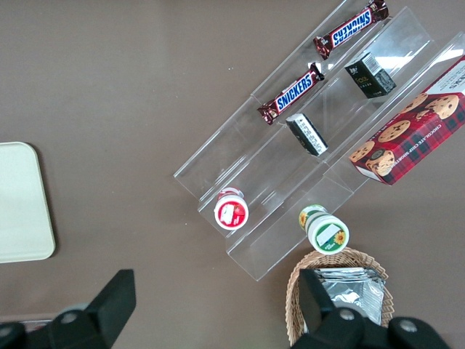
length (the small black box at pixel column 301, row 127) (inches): 2.9
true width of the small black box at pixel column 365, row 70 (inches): 1.9
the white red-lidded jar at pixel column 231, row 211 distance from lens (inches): 16.3
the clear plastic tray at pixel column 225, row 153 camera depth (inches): 23.6
